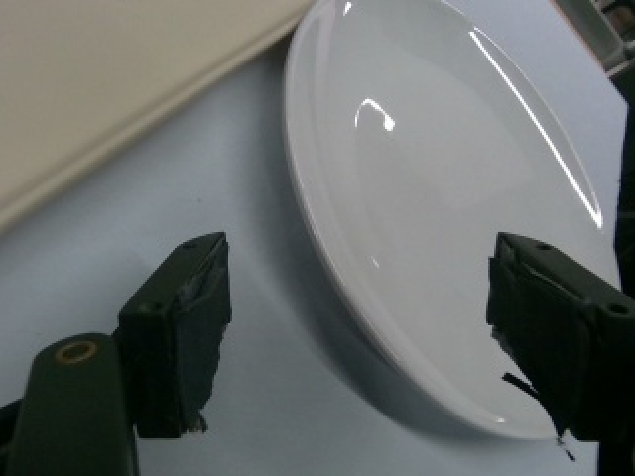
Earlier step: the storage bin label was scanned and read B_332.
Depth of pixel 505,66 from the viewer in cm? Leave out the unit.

24.4

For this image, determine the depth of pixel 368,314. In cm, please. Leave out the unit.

12.7

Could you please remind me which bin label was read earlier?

B_332

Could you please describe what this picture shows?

A glossy white plate lies on a pale bluish-grey surface near a flat beige object, with two dark gripper fingers reaching in from the lower left and right.

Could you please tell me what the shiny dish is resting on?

A pale, flat surface

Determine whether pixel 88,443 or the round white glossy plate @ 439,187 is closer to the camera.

pixel 88,443

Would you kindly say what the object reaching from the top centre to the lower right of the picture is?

A glossy white plate

